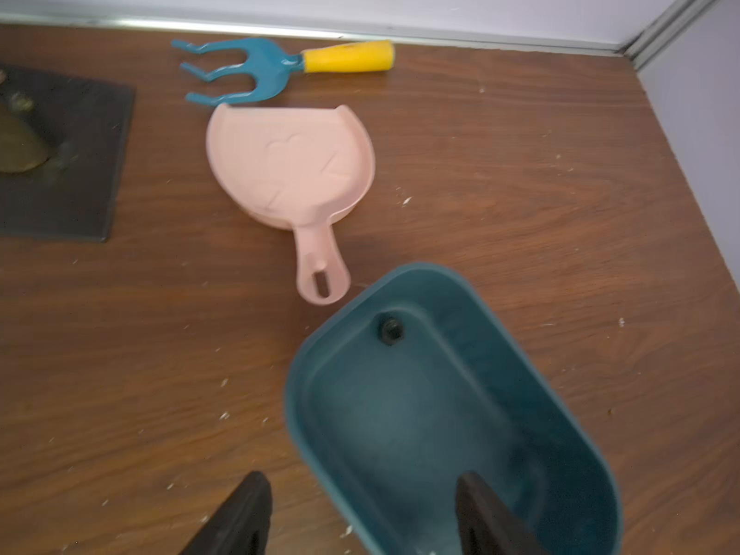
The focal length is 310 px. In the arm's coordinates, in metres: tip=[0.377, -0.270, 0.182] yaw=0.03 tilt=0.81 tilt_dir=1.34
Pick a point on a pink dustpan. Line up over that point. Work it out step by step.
Pink dustpan: at (290, 163)
Spot straight below the gripper: (315, 443)
Offset right in the picture ≈ -0.027 m
Offset up in the picture ≈ 0.227 m
Picture right, in the arm's axes = (cos(yaw), sin(yaw)) = (cos(0.03), sin(0.03)) = (1.000, 0.030)
Picture up, in the arm's axes = (-sin(yaw), cos(yaw)) = (-0.030, 1.000)
Move = offset right * picture right + offset up * picture up = -0.027 * (1.000, 0.030) + 0.227 * (-0.030, 1.000) = (-0.034, 0.226) m
New position = tip + move = (0.377, -0.270) + (-0.034, 0.226) = (0.343, -0.044) m
Distance to move = sqrt((-0.034)^2 + 0.226^2) = 0.229 m
Lined up to begin with (within 0.02 m)? 0.229 >= 0.02, so no
